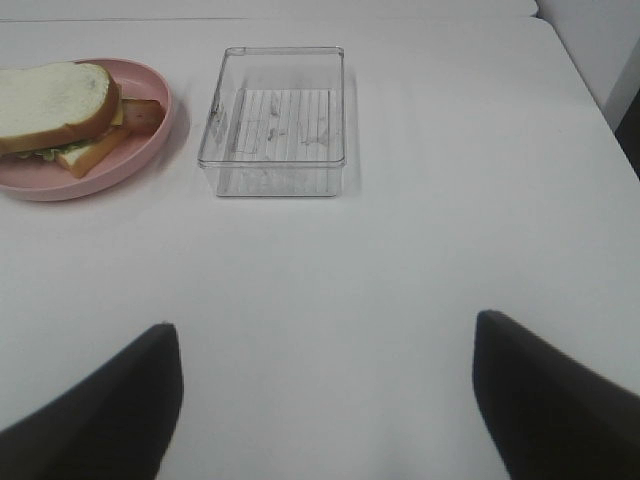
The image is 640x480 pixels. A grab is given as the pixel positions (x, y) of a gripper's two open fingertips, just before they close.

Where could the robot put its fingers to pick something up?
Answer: [[196, 116], [246, 119]]

